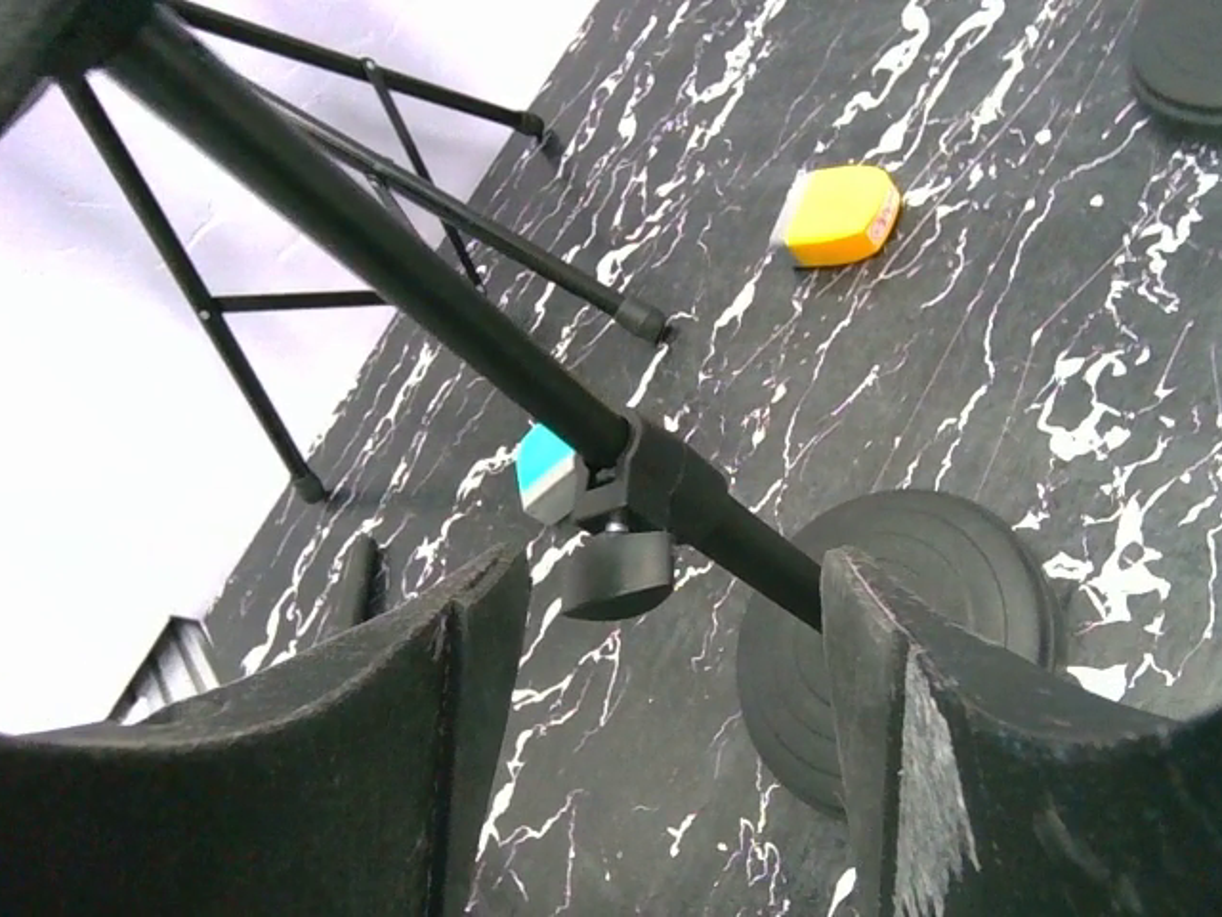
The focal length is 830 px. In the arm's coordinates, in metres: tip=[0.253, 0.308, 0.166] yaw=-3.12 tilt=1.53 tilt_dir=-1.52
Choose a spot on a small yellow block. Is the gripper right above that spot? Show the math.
Small yellow block: pixel (844, 201)
Spot straight below the gripper: (986, 762)
Error right in the image ≈ 0.000 m
Error up in the image ≈ 0.241 m
Image right, in the arm's axes = (cos(yaw), sin(yaw)) = (cos(-3.12), sin(-3.12)) = (-1.000, -0.022)
Image up, in the arm's axes = (-sin(yaw), cos(yaw)) = (0.022, -1.000)
Move = error right × image right + error up × image up = 0.000 × (-1.000, -0.022) + 0.241 × (0.022, -1.000) = (0.005, -0.241) m
Target = tip + move = (0.253, 0.308) + (0.005, -0.241) = (0.258, 0.067) m
Length of the move = √(0.005² + (-0.241)²) = 0.241 m
Lined up (within 0.02 m)? 0.241 ≥ 0.02, so no
